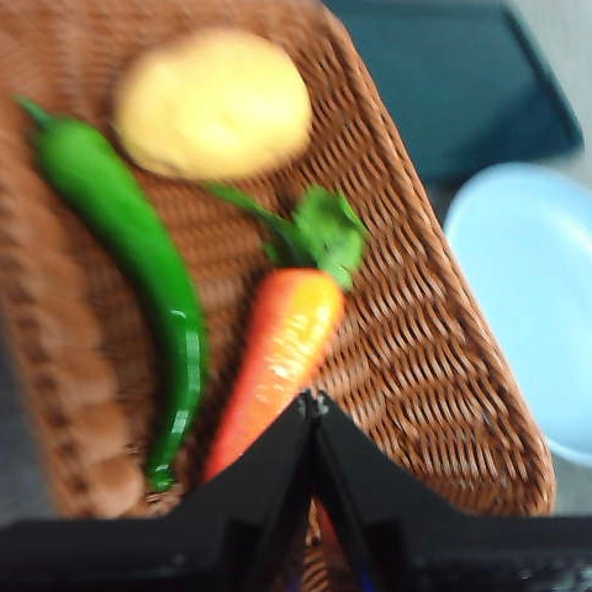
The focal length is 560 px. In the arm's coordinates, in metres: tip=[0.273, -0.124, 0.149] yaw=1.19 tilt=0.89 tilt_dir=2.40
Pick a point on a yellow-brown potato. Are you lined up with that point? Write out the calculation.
Yellow-brown potato: pixel (213, 105)
Where the gripper would land if lowered straight down: (187, 485)
Offset right in the picture ~ -0.018 m, ignoring height (the point only appears right of the landing spot because of the viewpoint)
Offset up in the picture ~ 0.146 m
Picture right, in the arm's axes = (cos(yaw), sin(yaw)) = (cos(1.19), sin(1.19)) = (0.372, 0.928)
Picture up, in the arm's axes = (-sin(yaw), cos(yaw)) = (-0.928, 0.372)
Move = offset right * picture right + offset up * picture up = -0.018 * (0.372, 0.928) + 0.146 * (-0.928, 0.372) = (-0.142, 0.038) m
Goal = tip + move = (0.273, -0.124) + (-0.142, 0.038) = (0.131, -0.086) m
Distance to move = sqrt((-0.142)**2 + 0.038**2) = 0.147 m
Lined up (within 0.02 m)? 0.147 >= 0.02, so no
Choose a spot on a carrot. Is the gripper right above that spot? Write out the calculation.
Carrot: pixel (279, 352)
Where the gripper would land if lowered straight down: (187, 485)
Offset right in the picture ~ 0.025 m
Offset up in the picture ~ 0.050 m
Picture right, in the arm's axes = (cos(yaw), sin(yaw)) = (cos(1.19), sin(1.19)) = (0.372, 0.928)
Picture up, in the arm's axes = (-sin(yaw), cos(yaw)) = (-0.928, 0.372)
Move = offset right * picture right + offset up * picture up = 0.025 * (0.372, 0.928) + 0.050 * (-0.928, 0.372) = (-0.037, 0.042) m
Goal = tip + move = (0.273, -0.124) + (-0.037, 0.042) = (0.236, -0.082) m
Distance to move = sqrt((-0.037)**2 + 0.042**2) = 0.056 m
Lined up (within 0.02 m)? 0.056 >= 0.02, so no
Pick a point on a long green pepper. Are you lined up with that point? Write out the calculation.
Long green pepper: pixel (131, 248)
Where the gripper would land if lowered straight down: (187, 485)
Offset right in the picture ~ -0.041 m
Offset up in the picture ~ 0.088 m
Picture right, in the arm's axes = (cos(yaw), sin(yaw)) = (cos(1.19), sin(1.19)) = (0.372, 0.928)
Picture up, in the arm's axes = (-sin(yaw), cos(yaw)) = (-0.928, 0.372)
Move = offset right * picture right + offset up * picture up = -0.041 * (0.372, 0.928) + 0.088 * (-0.928, 0.372) = (-0.097, -0.005) m
Goal = tip + move = (0.273, -0.124) + (-0.097, -0.005) = (0.176, -0.129) m
Distance to move = sqrt((-0.097)**2 + (-0.005)**2) = 0.097 m
Lined up (within 0.02 m)? 0.097 >= 0.02, so no
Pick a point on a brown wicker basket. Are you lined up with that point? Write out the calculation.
Brown wicker basket: pixel (427, 357)
Where the gripper would land if lowered straight down: (187, 485)
Offset right in the picture ~ 0.108 m
Offset up in the picture ~ 0.061 m
Picture right, in the arm's axes = (cos(yaw), sin(yaw)) = (cos(1.19), sin(1.19)) = (0.372, 0.928)
Picture up, in the arm's axes = (-sin(yaw), cos(yaw)) = (-0.928, 0.372)
Move = offset right * picture right + offset up * picture up = 0.108 * (0.372, 0.928) + 0.061 * (-0.928, 0.372) = (-0.016, 0.123) m
Goal = tip + move = (0.273, -0.124) + (-0.016, 0.123) = (0.257, -0.001) m
Distance to move = sqrt((-0.016)**2 + 0.123**2) = 0.124 m
Lined up (within 0.02 m)? 0.124 >= 0.02, so no
